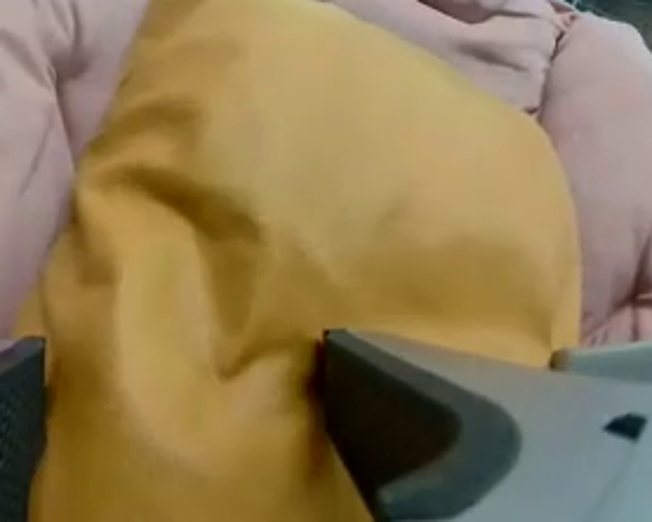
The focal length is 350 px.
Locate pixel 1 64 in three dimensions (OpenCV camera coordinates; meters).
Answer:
(-0.152, -0.092, 0.104)

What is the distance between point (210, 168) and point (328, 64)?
0.090 m

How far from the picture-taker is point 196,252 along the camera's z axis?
4.52 inches

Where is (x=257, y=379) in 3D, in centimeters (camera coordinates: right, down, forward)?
(-1.9, 3.7, 11.0)

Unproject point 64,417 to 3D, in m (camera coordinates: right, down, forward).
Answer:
(-0.078, 0.057, 0.096)

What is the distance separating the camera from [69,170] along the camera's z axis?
0.151 metres

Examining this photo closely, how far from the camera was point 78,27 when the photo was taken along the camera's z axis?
136mm

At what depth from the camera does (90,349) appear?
9.1cm

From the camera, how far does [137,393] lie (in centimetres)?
8.8

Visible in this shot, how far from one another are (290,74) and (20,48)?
0.473 feet

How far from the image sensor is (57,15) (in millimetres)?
124

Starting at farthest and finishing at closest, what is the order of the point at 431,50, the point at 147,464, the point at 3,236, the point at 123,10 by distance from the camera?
the point at 431,50 → the point at 123,10 → the point at 3,236 → the point at 147,464

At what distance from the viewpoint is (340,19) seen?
19.1 cm

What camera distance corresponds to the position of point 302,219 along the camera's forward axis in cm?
12.6

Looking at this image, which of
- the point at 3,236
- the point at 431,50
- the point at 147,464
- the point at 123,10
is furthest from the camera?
the point at 431,50

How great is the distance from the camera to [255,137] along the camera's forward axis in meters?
0.127

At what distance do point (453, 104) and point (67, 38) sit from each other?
0.755 ft

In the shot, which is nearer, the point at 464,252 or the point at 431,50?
the point at 464,252

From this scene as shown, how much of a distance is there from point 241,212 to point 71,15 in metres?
0.161

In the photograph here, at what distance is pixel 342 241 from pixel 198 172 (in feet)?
0.186

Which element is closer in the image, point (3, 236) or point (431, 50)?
point (3, 236)

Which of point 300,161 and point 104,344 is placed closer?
point 104,344

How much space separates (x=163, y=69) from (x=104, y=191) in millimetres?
73
